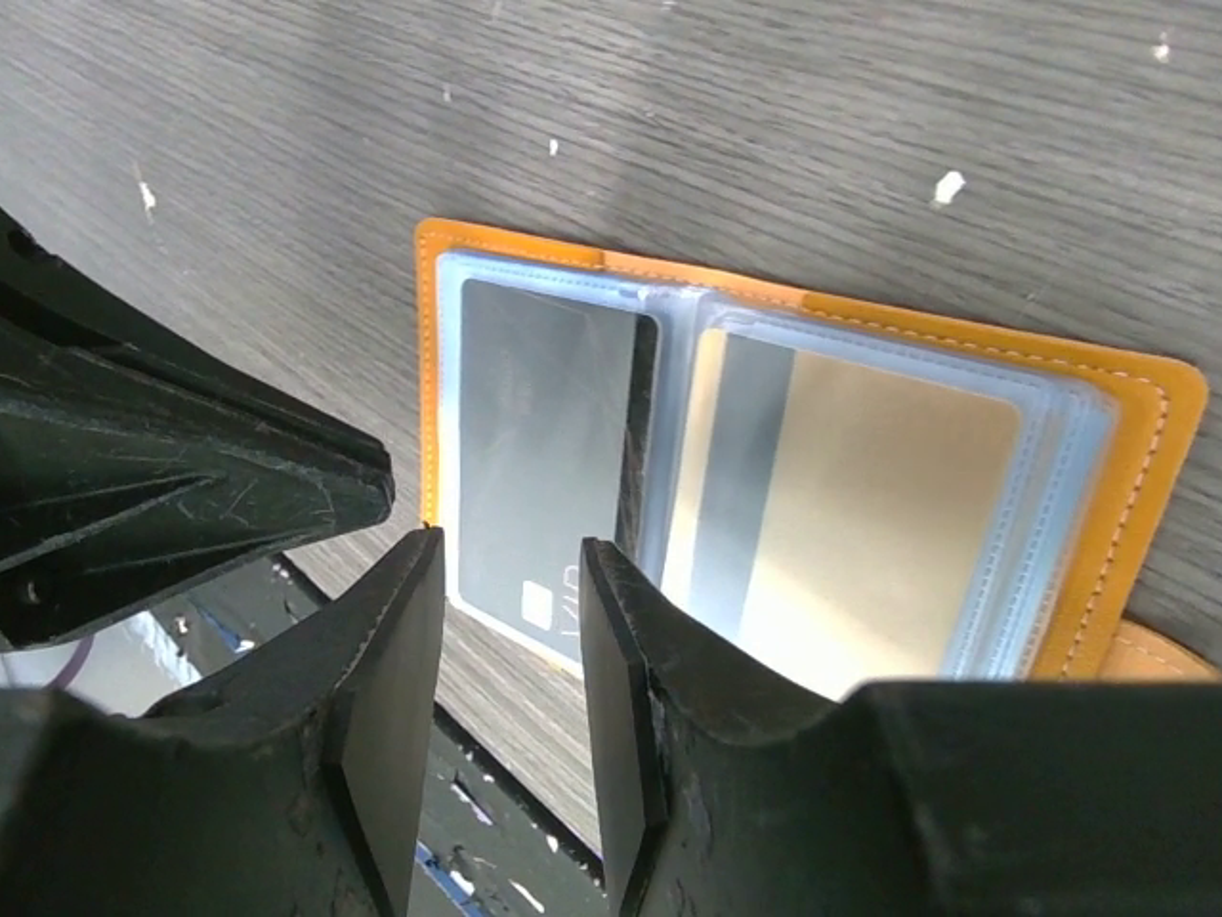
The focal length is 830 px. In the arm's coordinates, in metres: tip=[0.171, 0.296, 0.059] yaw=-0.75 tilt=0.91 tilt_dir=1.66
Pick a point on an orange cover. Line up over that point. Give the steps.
Orange cover: at (1154, 386)
Going straight down, the gripper lands at: (629, 500)
Offset right in the image ≈ 0.083 m
Offset up in the image ≈ 0.038 m
Image right, in the arm's axes = (cos(yaw), sin(yaw)) = (cos(-0.75), sin(-0.75)) = (0.732, -0.682)
Image up, in the arm's axes = (-sin(yaw), cos(yaw)) = (0.682, 0.732)
Move = offset right * image right + offset up * image up = 0.083 * (0.732, -0.682) + 0.038 * (0.682, 0.732) = (0.087, -0.029) m
New position = tip + move = (0.171, 0.296) + (0.087, -0.029) = (0.258, 0.267) m
Distance to move = sqrt(0.087^2 + (-0.029)^2) = 0.092 m
Lined up before the move (within 0.02 m)? 0.092 >= 0.02, so no
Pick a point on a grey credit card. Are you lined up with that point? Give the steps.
Grey credit card: at (558, 354)
Going straight down, the gripper lands at: (629, 500)
Offset right in the image ≈ -0.020 m
Offset up in the image ≈ 0.028 m
Image right, in the arm's axes = (cos(yaw), sin(yaw)) = (cos(-0.75), sin(-0.75)) = (0.732, -0.682)
Image up, in the arm's axes = (-sin(yaw), cos(yaw)) = (0.682, 0.732)
Move = offset right * image right + offset up * image up = -0.020 * (0.732, -0.682) + 0.028 * (0.682, 0.732) = (0.004, 0.034) m
New position = tip + move = (0.171, 0.296) + (0.004, 0.034) = (0.175, 0.330) m
Distance to move = sqrt(0.004^2 + 0.034^2) = 0.034 m
Lined up (within 0.02 m)? 0.034 >= 0.02, so no
